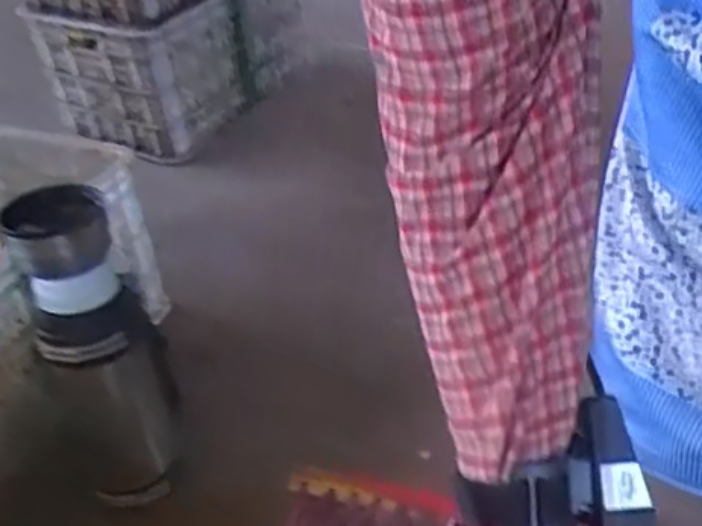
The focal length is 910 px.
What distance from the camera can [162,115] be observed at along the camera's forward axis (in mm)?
1603

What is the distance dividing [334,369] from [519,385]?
1488 mm

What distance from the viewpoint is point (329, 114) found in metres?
1.91

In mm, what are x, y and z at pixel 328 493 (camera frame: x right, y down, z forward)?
(-21, 208, 814)

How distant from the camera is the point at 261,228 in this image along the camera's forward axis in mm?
1804

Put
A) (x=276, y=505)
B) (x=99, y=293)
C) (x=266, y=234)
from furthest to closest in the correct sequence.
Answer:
(x=266, y=234) > (x=276, y=505) > (x=99, y=293)

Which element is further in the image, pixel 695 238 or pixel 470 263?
pixel 695 238

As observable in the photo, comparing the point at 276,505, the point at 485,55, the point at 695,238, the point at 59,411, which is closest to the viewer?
the point at 485,55

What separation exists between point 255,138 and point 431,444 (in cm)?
71.6

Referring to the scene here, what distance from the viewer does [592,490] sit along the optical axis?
414mm

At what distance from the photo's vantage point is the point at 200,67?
5.410 feet

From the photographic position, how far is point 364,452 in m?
1.82

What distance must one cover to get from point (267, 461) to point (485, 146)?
1333mm

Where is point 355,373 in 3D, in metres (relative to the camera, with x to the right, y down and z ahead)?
(0.010, 0.231, 1.887)

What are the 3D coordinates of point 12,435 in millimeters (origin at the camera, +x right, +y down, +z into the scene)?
(-410, 211, 1120)

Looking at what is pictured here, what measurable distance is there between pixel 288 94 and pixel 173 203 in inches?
13.90

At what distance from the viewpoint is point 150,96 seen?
1.59 m

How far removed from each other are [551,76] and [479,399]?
5.44 inches

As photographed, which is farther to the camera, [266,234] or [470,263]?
[266,234]

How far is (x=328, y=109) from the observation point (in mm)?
1907

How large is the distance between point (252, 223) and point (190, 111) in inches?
10.16

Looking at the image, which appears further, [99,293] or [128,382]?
[128,382]

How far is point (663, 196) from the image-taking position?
20.27 inches
